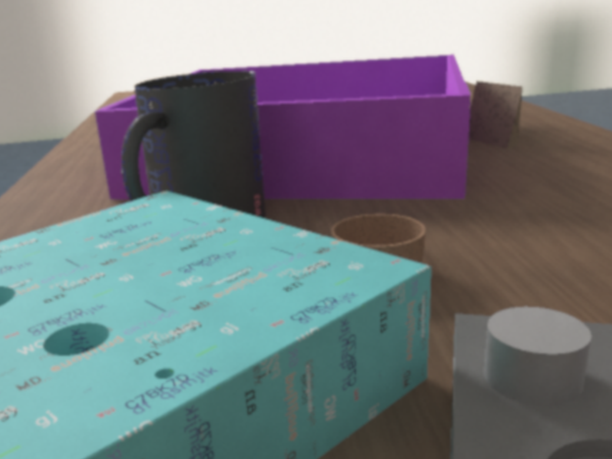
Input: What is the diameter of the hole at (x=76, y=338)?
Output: about 0.8 inches
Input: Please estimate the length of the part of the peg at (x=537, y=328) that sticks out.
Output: about 0.8 inches
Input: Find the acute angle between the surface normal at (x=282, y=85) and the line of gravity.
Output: about 90°
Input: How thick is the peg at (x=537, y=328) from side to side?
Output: about 1.3 inches
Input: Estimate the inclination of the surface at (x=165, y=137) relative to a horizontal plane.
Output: about 90°
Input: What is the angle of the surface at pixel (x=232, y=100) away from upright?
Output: about 0°
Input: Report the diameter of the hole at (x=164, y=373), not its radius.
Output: about 0.2 inches
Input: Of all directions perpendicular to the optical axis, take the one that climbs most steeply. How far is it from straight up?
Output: about 20°
